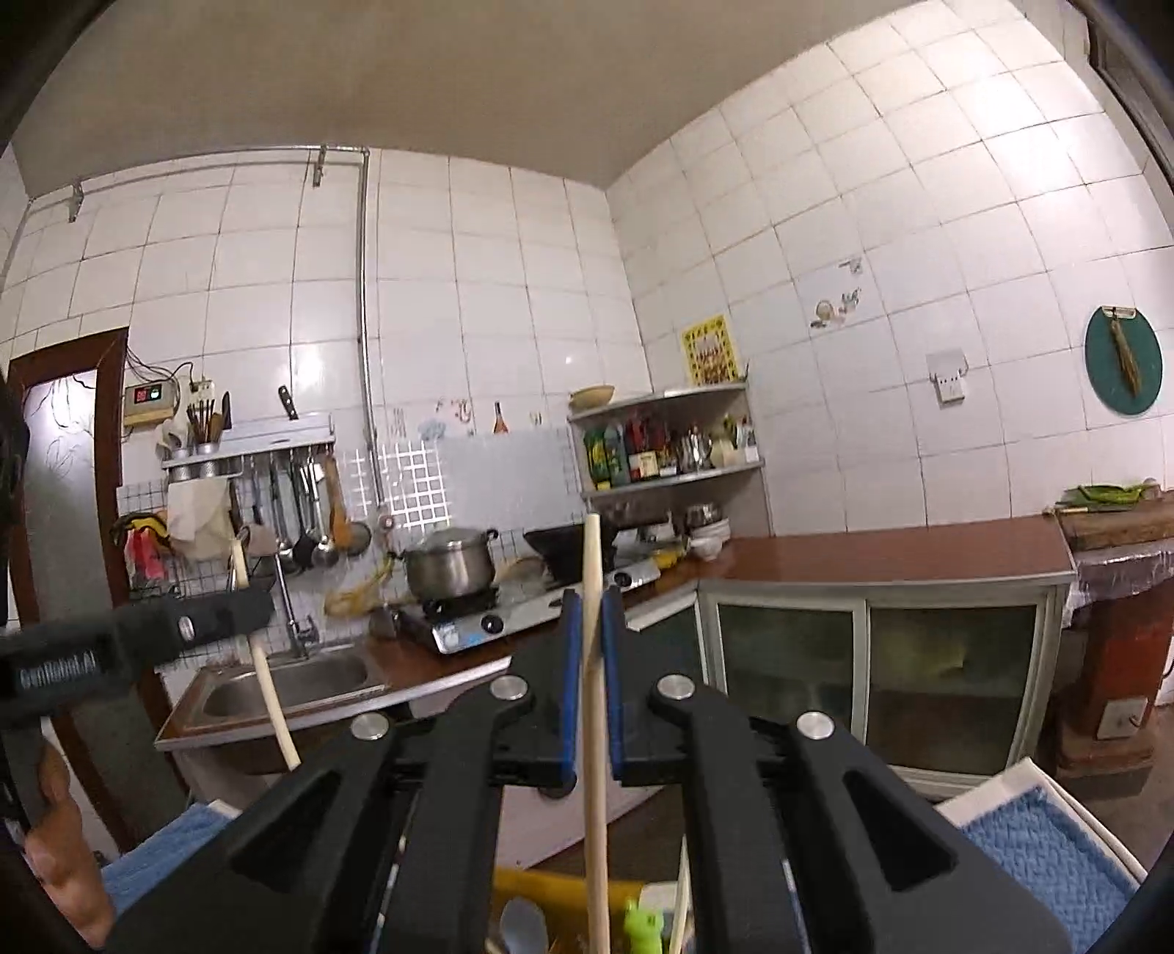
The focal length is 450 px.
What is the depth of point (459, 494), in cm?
156.3
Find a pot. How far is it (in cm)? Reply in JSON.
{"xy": [450, 564], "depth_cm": 110.7}
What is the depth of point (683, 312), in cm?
196.4
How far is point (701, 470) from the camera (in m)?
1.700
